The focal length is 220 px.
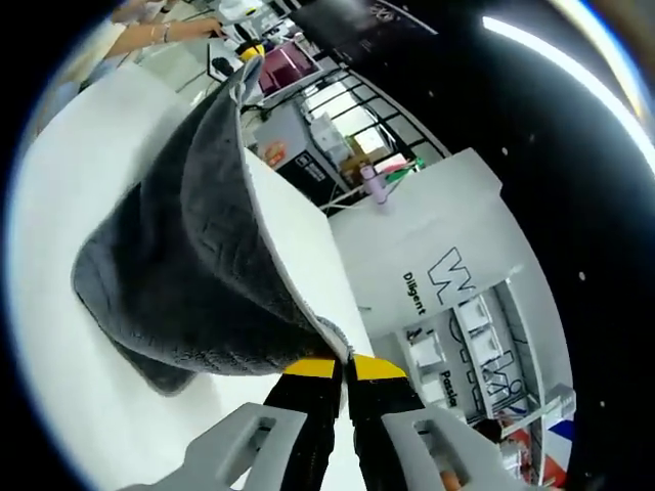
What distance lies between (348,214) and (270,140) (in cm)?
143.7

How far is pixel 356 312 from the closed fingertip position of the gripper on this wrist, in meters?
0.799

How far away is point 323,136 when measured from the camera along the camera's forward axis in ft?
6.816

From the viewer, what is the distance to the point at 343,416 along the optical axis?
44.9 centimetres

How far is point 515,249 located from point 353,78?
244.40 inches

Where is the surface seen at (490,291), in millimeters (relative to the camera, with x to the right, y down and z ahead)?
(1711, 404, 2020)

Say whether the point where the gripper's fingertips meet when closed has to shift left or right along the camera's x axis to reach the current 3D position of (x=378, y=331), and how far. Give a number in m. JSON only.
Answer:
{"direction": "right", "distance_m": 0.444}

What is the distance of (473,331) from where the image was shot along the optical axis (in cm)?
161.6

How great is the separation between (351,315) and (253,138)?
234.0 cm

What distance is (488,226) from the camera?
87.47 inches

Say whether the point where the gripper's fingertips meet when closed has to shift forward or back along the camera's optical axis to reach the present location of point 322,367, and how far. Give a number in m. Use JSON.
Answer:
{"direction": "back", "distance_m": 0.037}

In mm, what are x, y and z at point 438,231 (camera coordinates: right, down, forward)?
(1205, -295, 2470)

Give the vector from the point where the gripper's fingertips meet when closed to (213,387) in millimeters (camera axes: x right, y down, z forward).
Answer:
(-195, 134, 101)

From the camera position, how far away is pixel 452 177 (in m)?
2.431

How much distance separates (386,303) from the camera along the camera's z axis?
2558 millimetres

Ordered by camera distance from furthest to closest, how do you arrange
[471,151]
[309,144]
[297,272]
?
[471,151] → [309,144] → [297,272]

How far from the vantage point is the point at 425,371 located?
1.988 meters

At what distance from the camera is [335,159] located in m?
2.592

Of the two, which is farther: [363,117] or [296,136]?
[363,117]

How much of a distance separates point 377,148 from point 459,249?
8.690 feet

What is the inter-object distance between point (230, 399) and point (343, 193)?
2767 millimetres

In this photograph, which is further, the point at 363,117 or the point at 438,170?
the point at 363,117

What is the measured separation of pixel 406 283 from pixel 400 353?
2.749 feet

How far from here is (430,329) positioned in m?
2.240

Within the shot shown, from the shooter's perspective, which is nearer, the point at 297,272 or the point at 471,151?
the point at 297,272

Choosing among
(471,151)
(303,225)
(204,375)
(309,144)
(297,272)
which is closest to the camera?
(204,375)

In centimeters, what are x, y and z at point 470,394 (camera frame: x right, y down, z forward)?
(151.7, 162.7, 180.8)
